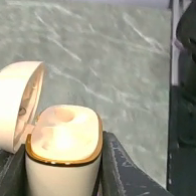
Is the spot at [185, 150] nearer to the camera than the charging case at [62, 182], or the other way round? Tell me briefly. It's the charging case at [62, 182].
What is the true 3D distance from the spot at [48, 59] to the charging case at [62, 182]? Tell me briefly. Around 51.5 cm.
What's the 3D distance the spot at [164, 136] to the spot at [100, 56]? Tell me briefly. About 18.3 cm, straight-line.
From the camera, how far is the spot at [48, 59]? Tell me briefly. Looks like 61.3 cm.
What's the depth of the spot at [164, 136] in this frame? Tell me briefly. Estimated at 50.5 cm.
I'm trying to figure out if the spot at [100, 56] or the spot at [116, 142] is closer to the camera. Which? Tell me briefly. The spot at [116, 142] sits closer.
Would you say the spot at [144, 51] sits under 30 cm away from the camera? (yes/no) No.
